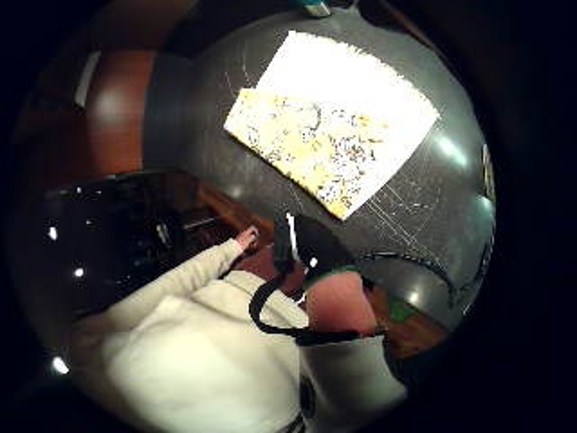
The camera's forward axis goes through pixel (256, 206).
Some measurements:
* **depth at pixel [206, 269]:** 41cm
* **depth at pixel [213, 267]:** 44cm
